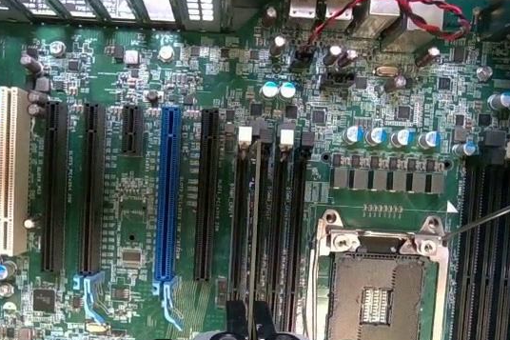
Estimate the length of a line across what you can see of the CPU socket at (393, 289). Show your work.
Real size ≈ 6.4 cm
Edges: (330, 286), (445, 293)
Apparent size = √((445 - 330)² + (293 - 286)²) = 115 px
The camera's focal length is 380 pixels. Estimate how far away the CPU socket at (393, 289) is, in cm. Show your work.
Depth = focal length × real size / apparent size = 380 × 6.4 / 115 = 21.1 cm
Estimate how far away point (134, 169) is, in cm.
20.3
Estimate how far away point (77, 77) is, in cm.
20.0
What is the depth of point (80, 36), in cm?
19.9
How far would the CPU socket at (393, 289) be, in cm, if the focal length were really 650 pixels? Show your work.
Depth = focal length × real size / apparent size = 650 × 6.4 / 115 = 36.2 cm
